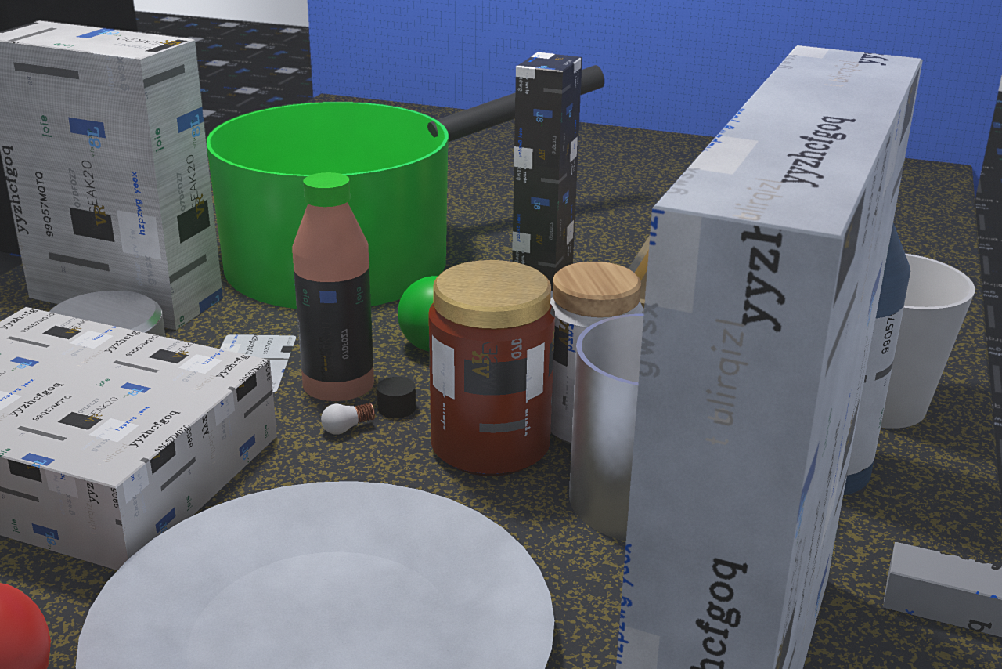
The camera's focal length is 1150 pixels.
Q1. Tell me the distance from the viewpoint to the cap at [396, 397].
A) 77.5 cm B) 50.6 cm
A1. A

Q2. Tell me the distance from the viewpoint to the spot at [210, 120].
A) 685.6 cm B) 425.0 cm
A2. B

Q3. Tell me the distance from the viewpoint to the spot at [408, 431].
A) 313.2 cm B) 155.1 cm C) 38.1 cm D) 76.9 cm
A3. D

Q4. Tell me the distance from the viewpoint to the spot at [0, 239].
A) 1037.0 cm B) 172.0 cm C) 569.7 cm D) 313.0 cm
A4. D

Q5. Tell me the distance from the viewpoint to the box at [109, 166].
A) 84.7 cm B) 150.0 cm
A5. A

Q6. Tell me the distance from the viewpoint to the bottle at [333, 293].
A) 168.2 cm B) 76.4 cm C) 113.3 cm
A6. B

